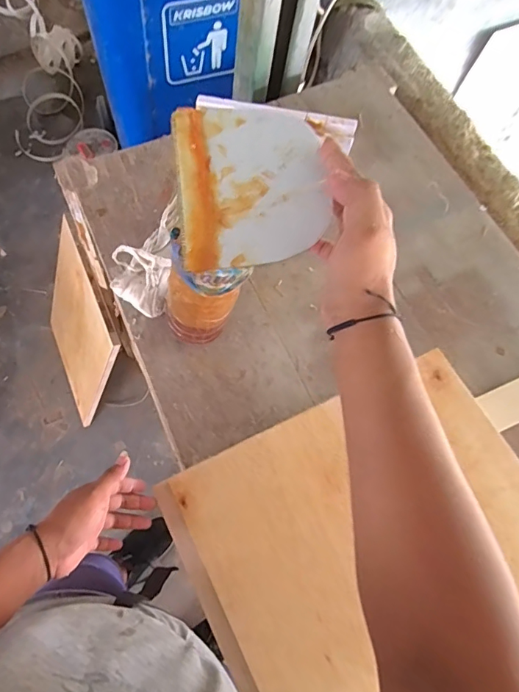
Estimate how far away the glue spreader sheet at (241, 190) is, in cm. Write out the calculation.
Endpoints: (253, 107), (252, 266)
True size ≈ 12.8 cm
Apparent size = √((253 − 252)² + (266 − 107)²) = 159 px
Focal length ≈ 460 px
Distance from the camera = focal length × true size / apparent size = 460 × 12.8 / 159 = 37.0 cm
